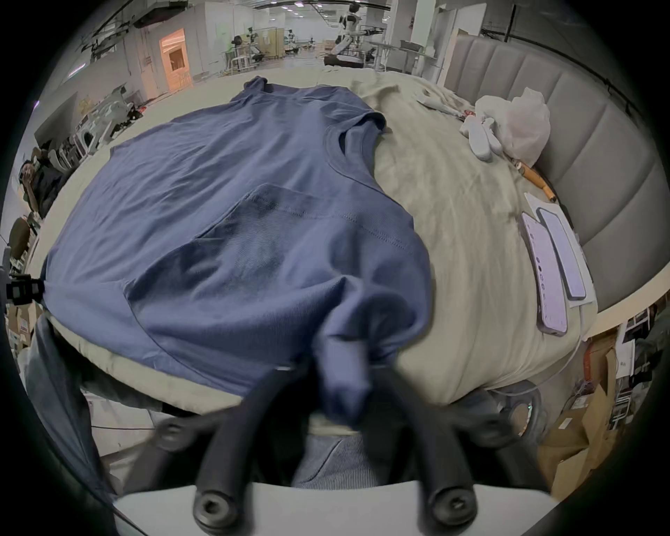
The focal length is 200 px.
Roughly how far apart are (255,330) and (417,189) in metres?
0.197

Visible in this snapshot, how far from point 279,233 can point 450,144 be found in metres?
0.322

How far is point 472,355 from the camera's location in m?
0.119

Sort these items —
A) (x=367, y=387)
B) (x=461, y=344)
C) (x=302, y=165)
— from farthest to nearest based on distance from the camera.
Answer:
(x=302, y=165) > (x=461, y=344) > (x=367, y=387)

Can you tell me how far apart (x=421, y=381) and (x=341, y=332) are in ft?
0.228

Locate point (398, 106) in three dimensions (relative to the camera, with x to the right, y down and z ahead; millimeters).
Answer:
(131, -337, 310)

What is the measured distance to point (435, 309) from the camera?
0.435 ft

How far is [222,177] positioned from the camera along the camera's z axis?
174 mm

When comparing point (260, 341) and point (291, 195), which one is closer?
point (260, 341)

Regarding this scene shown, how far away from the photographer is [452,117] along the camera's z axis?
0.339m

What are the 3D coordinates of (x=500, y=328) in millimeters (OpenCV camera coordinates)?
(144, 52, 128)

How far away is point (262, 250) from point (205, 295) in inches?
2.17

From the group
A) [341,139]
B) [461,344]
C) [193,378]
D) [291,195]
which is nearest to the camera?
[193,378]

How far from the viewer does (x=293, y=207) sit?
156 millimetres

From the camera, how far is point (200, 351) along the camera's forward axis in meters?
0.107

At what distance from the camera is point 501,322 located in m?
0.130

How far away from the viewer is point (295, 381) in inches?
2.89

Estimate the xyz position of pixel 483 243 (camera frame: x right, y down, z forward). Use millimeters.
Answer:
(152, -26, 165)

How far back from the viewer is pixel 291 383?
0.072m

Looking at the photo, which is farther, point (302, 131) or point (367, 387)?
point (302, 131)

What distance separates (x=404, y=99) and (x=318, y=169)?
1.280ft

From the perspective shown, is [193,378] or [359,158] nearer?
[193,378]

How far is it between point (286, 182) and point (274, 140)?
9.3 centimetres
